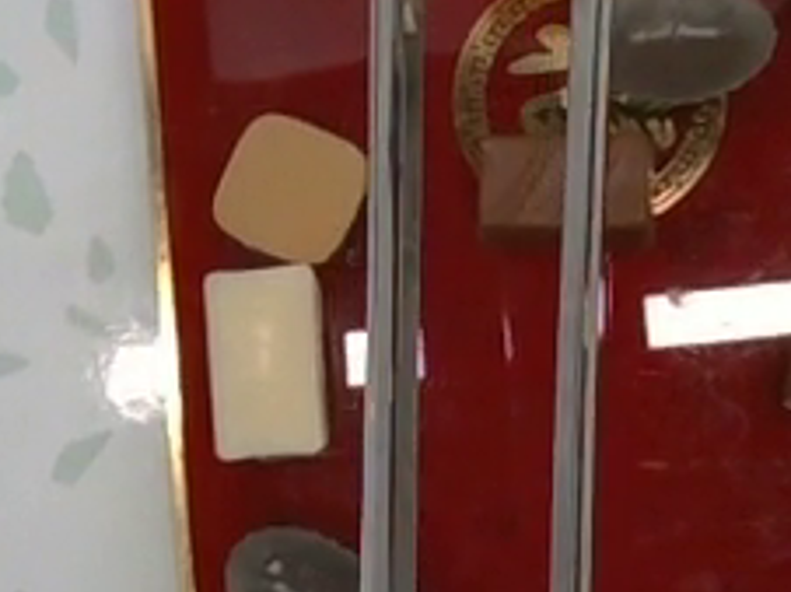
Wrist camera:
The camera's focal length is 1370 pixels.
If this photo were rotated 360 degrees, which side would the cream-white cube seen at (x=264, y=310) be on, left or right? left
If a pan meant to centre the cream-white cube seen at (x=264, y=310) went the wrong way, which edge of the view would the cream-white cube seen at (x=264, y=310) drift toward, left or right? left
